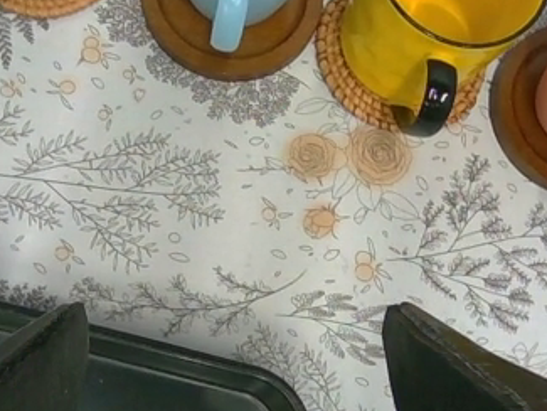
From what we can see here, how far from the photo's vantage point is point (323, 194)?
1.268ft

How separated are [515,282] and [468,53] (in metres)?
0.147

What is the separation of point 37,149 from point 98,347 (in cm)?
11.7

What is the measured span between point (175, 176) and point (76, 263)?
0.242 feet

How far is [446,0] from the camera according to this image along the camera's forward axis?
0.405 m

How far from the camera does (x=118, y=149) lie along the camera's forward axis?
14.70 inches

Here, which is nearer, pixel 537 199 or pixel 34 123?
pixel 34 123

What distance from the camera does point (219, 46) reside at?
311mm

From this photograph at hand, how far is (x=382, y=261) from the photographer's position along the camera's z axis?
38.3 centimetres

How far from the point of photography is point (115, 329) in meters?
0.330

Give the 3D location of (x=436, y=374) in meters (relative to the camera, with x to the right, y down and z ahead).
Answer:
(0.028, 0.030, 0.115)

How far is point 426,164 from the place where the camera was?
15.77 inches

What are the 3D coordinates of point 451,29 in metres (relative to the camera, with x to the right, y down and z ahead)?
(0.106, -0.105, 0.406)

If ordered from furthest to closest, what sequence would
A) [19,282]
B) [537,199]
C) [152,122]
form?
[537,199], [152,122], [19,282]

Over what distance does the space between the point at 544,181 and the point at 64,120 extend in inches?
11.15

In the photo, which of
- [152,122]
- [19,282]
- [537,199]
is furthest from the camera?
[537,199]

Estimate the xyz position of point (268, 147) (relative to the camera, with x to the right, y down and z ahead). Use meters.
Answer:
(-0.003, -0.033, 0.388)

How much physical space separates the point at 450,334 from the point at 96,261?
26.8 cm

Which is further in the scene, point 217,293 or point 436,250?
point 436,250

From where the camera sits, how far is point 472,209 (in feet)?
1.308

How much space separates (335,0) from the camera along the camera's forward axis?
16.14 inches

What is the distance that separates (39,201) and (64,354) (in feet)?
0.811
